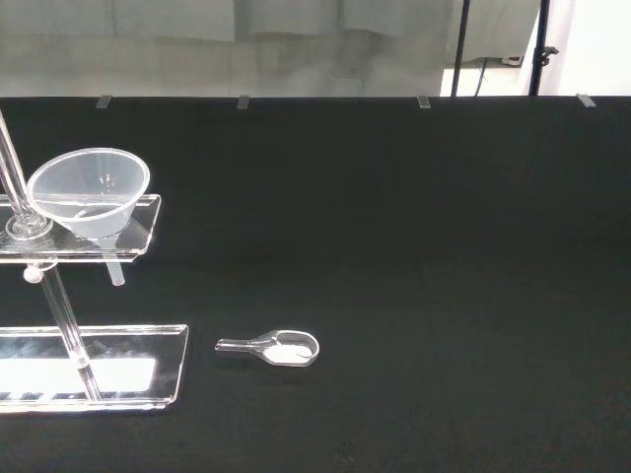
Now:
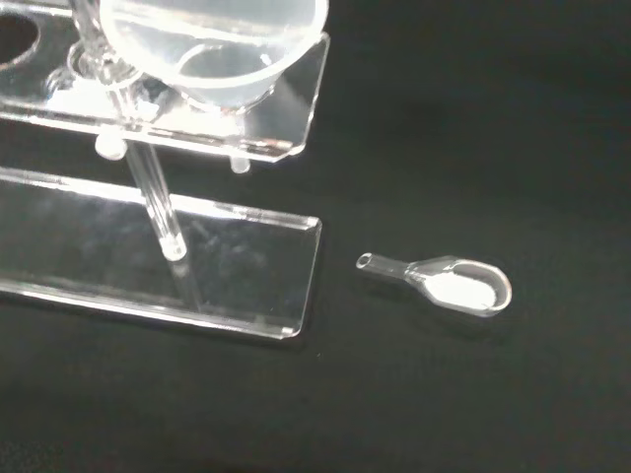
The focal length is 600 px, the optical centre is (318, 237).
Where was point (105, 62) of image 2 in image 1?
[29, 225]
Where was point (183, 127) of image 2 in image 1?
[76, 251]
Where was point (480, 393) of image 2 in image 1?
[304, 415]
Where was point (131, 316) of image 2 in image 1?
[51, 410]
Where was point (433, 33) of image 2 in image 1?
[261, 200]
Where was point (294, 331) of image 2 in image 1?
[171, 399]
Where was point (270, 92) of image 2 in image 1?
[127, 226]
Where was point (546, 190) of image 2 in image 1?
[342, 284]
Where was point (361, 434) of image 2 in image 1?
[223, 455]
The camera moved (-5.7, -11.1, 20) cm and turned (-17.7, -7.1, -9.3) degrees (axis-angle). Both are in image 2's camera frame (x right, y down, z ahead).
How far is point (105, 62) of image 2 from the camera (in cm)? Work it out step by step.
In image 1: (29, 225)
Lens distortion: small
Without the rotation = (29, 225) rotated by (17.7, 7.1, 9.3) degrees = (121, -4)
Shift in y = -4 - 62 = -66 px
Pixels from centre = -4 - 237 = -241 px
Depth = (focal length × move down - pixels from centre × move ahead) / shift = (600 × (-11.1) - (-241) × 20) / (-66) = (-6660 - (-4820)) / (-66) = -1840 / (-66) = 27.9 cm
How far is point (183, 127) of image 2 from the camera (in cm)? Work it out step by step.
In image 1: (76, 251)
Lens distortion: small
Without the rotation = (76, 251) rotated by (17.7, 7.1, 9.3) degrees = (165, 30)
Shift in y = 30 - 127 = -97 px
Pixels from centre = 30 - 237 = -207 px
Depth = (focal length × move down - pixels from centre × move ahead) / shift = (600 × (-11.1) - (-207) × 20) / (-97) = (-6660 - (-4140)) / (-97) = -2520 / (-97) = 26.0 cm
